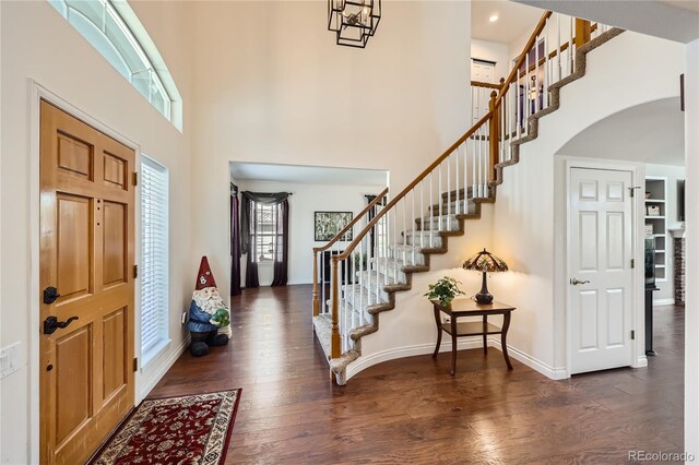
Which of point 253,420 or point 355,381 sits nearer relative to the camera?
point 253,420

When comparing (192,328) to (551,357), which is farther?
(192,328)

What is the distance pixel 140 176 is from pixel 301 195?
5449 mm

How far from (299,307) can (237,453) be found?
356 cm

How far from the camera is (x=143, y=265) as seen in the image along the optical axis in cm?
261

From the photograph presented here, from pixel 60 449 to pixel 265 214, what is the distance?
20.3ft

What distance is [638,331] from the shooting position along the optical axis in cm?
303

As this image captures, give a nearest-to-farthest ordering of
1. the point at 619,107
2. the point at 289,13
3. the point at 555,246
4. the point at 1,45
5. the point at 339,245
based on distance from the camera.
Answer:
the point at 1,45, the point at 619,107, the point at 555,246, the point at 289,13, the point at 339,245

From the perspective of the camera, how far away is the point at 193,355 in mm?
3324

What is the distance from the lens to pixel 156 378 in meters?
2.71

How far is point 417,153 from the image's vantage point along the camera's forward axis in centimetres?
457

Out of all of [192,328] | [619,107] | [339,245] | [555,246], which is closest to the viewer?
[619,107]

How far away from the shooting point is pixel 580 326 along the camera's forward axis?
2900 millimetres

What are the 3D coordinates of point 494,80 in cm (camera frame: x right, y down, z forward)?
(310, -327, 630)

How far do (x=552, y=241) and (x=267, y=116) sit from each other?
376cm

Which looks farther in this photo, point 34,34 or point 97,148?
point 97,148

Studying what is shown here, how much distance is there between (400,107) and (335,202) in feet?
12.6

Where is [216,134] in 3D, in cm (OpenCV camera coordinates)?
(-179, -132, 397)

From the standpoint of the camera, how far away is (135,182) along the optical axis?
234 centimetres

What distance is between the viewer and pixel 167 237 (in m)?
3.04

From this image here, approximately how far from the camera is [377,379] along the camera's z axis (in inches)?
110

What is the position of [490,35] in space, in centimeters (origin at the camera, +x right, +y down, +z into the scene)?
(291, -406, 605)

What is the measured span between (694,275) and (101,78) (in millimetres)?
3329
